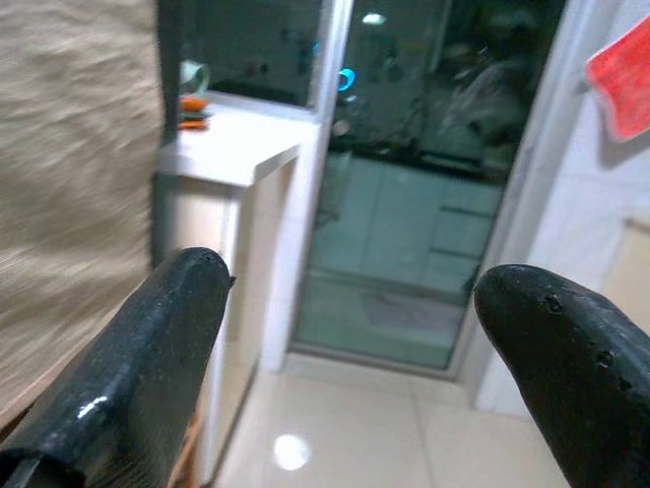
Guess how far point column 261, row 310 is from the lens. Roughly 107.8 cm
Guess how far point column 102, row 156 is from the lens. Roughly 34.2 cm
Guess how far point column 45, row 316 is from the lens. Roughly 31.4 cm
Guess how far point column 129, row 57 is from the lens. Roughly 35.4 cm
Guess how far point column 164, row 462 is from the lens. Roughly 6.5 cm
